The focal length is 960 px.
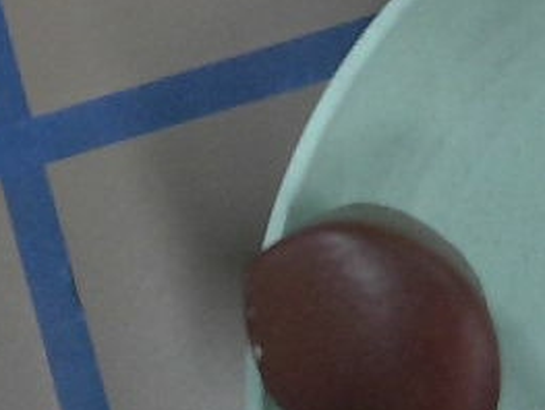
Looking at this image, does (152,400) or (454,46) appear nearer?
(454,46)

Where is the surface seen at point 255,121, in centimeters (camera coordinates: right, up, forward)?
(-0.3, 1.7, 19.6)

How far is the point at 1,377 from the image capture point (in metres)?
0.211

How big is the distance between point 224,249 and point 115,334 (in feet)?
0.097

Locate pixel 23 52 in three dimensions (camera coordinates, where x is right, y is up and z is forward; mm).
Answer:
(-53, 33, 204)

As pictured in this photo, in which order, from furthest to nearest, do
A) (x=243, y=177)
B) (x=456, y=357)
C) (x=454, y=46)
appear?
(x=243, y=177) → (x=454, y=46) → (x=456, y=357)

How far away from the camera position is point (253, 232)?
0.198m

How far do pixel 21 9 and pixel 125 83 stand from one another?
2.8cm

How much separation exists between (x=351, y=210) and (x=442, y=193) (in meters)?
0.036

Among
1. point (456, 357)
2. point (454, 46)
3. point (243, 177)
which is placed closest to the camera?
point (456, 357)

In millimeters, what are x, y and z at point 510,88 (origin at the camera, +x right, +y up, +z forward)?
(45, 22, 178)

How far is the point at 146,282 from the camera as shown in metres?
0.203

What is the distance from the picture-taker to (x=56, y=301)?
207 millimetres

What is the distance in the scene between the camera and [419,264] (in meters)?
0.139

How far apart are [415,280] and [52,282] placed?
0.314 feet

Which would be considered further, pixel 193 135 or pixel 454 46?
pixel 193 135

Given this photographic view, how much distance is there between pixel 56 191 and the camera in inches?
8.08

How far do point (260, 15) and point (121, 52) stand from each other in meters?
0.031

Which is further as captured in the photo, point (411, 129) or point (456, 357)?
point (411, 129)

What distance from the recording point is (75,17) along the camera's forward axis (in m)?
0.202

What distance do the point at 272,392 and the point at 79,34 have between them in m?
0.092

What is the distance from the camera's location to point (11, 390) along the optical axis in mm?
210

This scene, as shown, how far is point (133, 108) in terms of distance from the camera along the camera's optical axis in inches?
7.90
